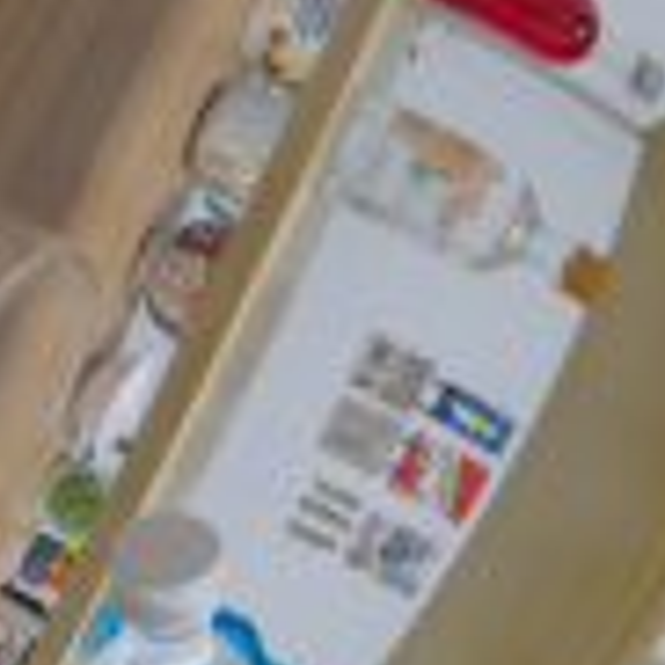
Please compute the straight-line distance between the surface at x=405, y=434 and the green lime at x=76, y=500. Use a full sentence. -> A string stretched from the surface at x=405, y=434 to the green lime at x=76, y=500 would measure 1.51 m.
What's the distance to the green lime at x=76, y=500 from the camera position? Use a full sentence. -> The distance from the camera to the green lime at x=76, y=500 is 0.59 m.
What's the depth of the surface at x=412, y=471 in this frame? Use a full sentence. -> From the viewpoint of this photo, the surface at x=412, y=471 is 2.02 m away.
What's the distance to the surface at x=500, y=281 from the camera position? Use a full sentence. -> The z-distance from the camera to the surface at x=500, y=281 is 2.01 m.
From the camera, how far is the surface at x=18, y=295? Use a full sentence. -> The depth of the surface at x=18, y=295 is 0.13 m.
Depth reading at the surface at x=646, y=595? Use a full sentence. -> Looking through the camera, the surface at x=646, y=595 is about 0.18 m away.
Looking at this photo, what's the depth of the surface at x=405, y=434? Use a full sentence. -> Seen from the camera, the surface at x=405, y=434 lies at a depth of 2.01 m.
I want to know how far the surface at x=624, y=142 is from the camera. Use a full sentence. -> The depth of the surface at x=624, y=142 is 1.82 m.
